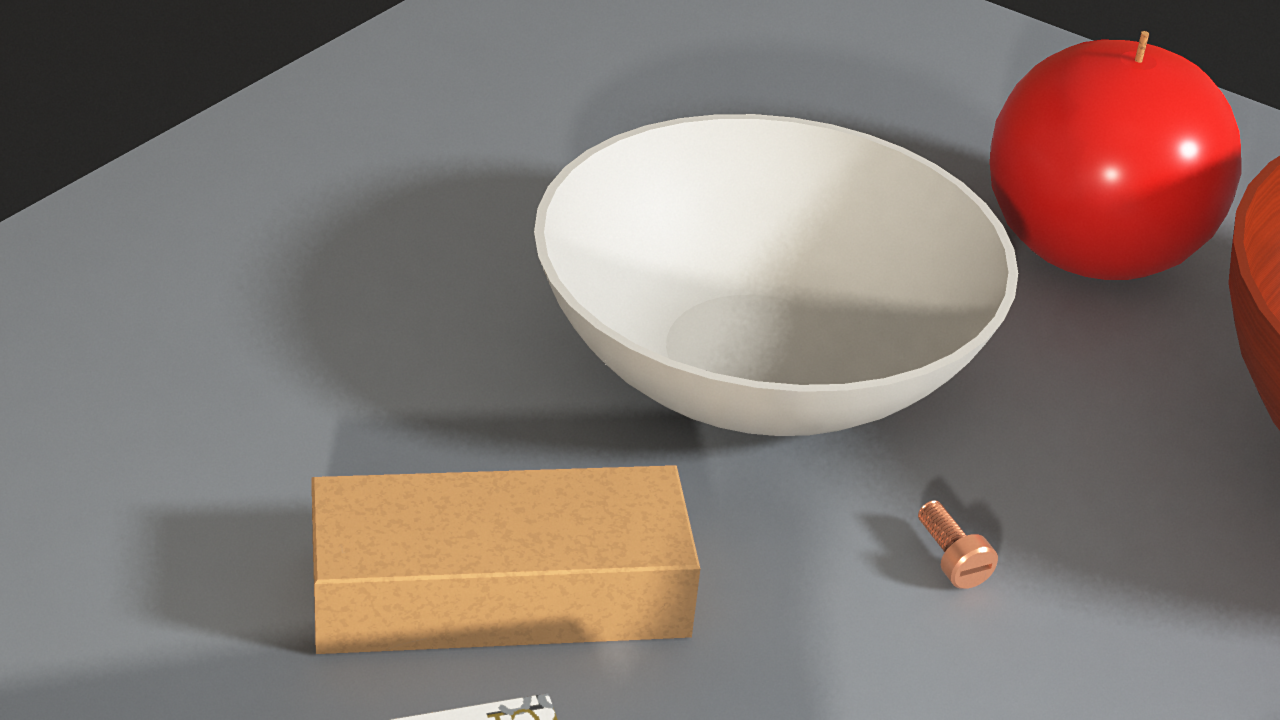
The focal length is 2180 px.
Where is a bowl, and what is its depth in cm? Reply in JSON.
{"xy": [773, 270], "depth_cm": 72.5}
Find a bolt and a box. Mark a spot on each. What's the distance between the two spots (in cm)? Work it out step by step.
Bolt: at (959, 548), depth ≈ 61.1 cm
Box: at (501, 558), depth ≈ 57.4 cm
Offset in the image plane ≈ 12.6 cm
Depth offset = 61.1 − 57.4 = 3.7 cm
Straight-line distance = √(offset in the image plane² + depth offset²) = √(12.6² + 3.7²) = 13.1 cm
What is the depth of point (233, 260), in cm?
71.7
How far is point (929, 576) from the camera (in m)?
0.621
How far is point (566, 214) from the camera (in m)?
0.687
